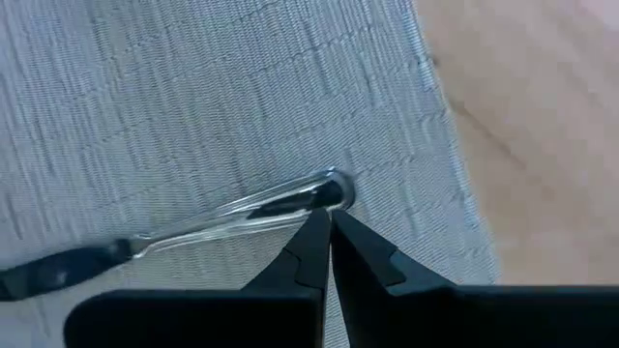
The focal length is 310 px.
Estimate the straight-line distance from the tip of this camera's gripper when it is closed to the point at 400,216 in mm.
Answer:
33

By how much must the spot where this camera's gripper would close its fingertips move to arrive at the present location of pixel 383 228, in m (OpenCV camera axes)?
(0.020, 0.004, 0.020)

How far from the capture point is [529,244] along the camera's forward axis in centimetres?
11.9

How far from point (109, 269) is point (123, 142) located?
0.202 feet

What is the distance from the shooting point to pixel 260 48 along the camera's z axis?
0.447ft

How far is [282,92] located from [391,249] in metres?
0.086

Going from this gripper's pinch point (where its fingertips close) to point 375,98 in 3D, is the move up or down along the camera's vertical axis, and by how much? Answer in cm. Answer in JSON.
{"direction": "up", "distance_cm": 5.0}

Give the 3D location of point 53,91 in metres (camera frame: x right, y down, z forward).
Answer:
(-0.129, -0.043, 0.158)

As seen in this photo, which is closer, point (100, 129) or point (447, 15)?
point (447, 15)

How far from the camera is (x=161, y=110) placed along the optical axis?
0.482 ft

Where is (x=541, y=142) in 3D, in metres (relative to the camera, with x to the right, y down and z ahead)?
(0.087, -0.012, 0.116)

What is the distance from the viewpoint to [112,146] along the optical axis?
153 mm

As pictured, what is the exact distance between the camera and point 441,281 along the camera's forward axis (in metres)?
0.061

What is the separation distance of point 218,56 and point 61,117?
0.296ft

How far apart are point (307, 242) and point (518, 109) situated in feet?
0.321

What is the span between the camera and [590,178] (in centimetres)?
11.4

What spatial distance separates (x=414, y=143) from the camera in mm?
125

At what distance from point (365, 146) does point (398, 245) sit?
43 millimetres

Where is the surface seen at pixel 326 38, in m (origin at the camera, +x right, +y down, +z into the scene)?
(0.008, -0.057, 0.130)

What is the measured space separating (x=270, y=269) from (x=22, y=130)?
0.584ft

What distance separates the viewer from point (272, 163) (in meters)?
0.137

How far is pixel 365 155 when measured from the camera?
5.09 inches

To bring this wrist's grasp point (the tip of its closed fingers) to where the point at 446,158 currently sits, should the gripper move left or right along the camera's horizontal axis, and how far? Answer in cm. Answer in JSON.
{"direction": "right", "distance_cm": 4.4}

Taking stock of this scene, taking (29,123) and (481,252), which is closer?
(481,252)

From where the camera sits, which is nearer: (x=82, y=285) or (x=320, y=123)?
(x=320, y=123)
